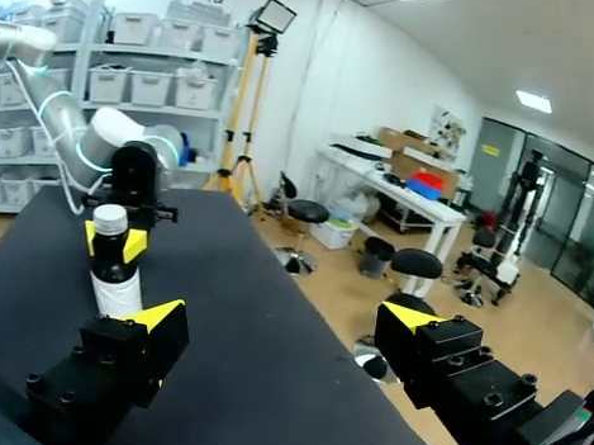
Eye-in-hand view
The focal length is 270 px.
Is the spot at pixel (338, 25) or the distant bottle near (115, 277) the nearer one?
The distant bottle near (115, 277).

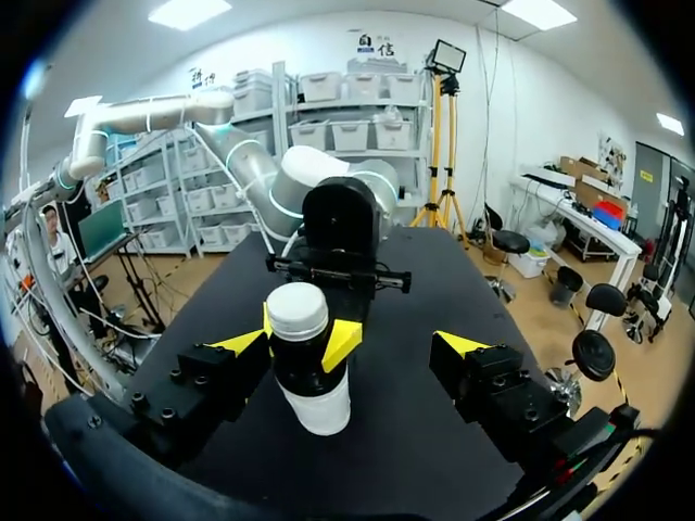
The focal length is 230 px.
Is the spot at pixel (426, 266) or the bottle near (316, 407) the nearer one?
The bottle near (316, 407).

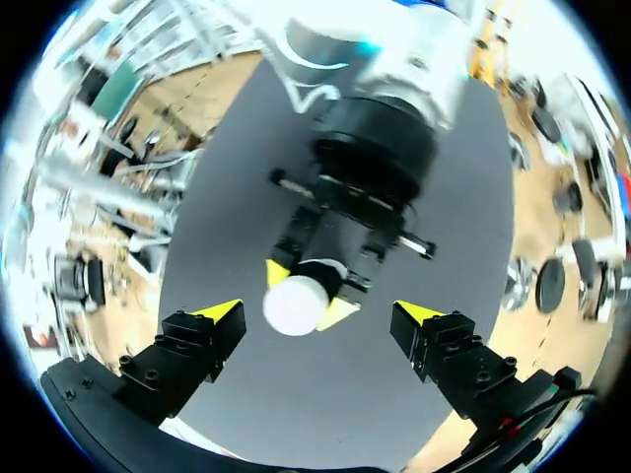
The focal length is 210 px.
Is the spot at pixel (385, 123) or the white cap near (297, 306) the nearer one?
The spot at pixel (385, 123).

